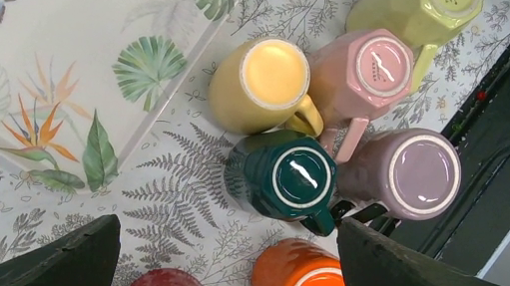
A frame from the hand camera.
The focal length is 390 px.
Query: In relation to the teal mug @ (x=279, y=174), is the leaf-print tray @ (x=55, y=42) right or left in the image?
Result: Left.
Query: Which way must the leaf-print tray @ (x=55, y=42) move to reach the yellow mug @ (x=427, y=2), left or right?
Result: Right.
Query: I need the image direction: is the teal mug @ (x=279, y=174) up or down from the leaf-print tray @ (x=55, y=42) in this shot?
Result: Down.
Query: Is a 200 millimetres forward movement of the gripper going to overshoot the teal mug @ (x=279, y=174) with the fingertips?
Result: Yes.
